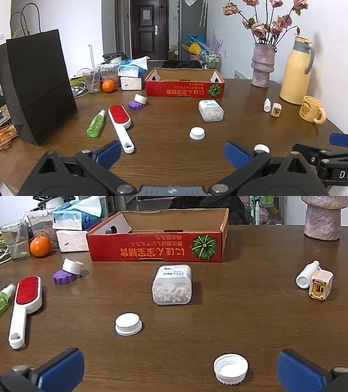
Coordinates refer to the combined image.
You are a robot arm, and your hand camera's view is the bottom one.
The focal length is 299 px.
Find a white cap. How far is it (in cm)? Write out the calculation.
Pixel: (231, 369)
Edge pixels: (213, 369), (248, 369)
Size in pixels = 248 − 213 = 35 px
Physical size ≈ 4.1 cm
Distance from the camera = focal length × physical size ÷ size in pixels = 299 × 4.1 ÷ 35 = 35.0 cm
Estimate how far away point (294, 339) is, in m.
0.398
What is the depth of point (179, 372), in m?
0.362
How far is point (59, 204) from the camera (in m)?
0.825
